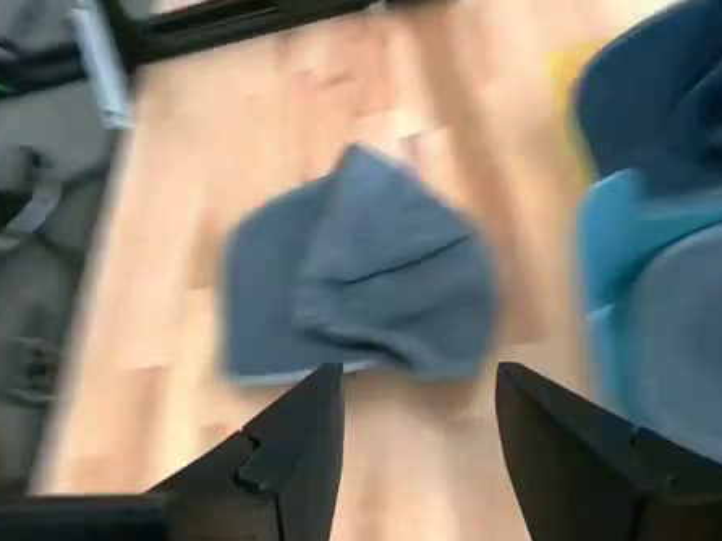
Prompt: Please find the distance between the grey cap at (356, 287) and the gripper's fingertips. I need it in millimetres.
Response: 315

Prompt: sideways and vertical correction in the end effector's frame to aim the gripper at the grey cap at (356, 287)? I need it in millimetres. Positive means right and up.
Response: [-29, -89]

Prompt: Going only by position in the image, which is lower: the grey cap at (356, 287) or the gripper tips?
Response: the gripper tips

